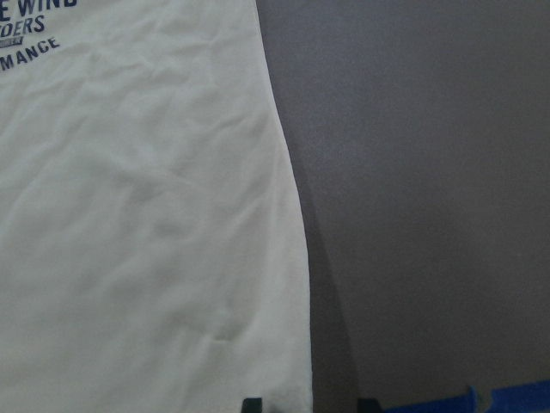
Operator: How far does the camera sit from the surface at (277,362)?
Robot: 6.4in
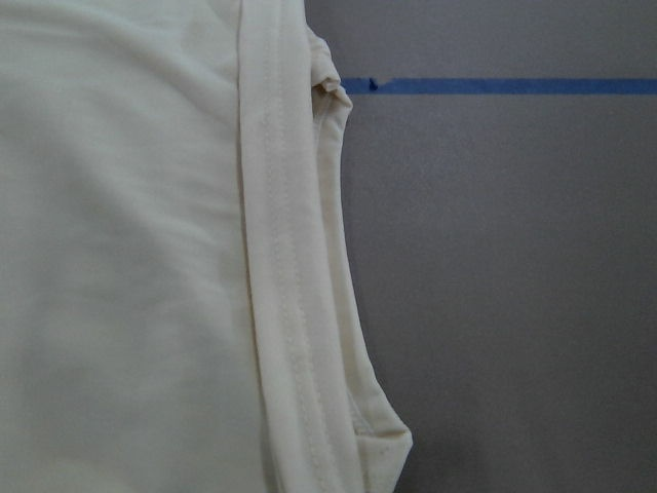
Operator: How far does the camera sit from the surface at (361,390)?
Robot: 7.0in
